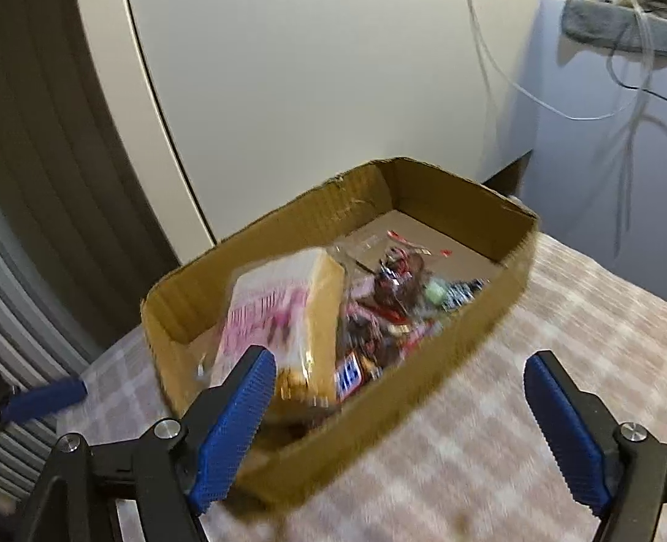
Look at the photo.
The camera's distance to the white cabinet near [301, 36] comes out to 31 centimetres.
The camera's distance to the box near [394, 405] comes out to 21 centimetres.
The camera's distance to the small packets near [401, 295] comes out to 25 centimetres.
The camera's distance to the toast bag near [283, 320] comes out to 21 centimetres.
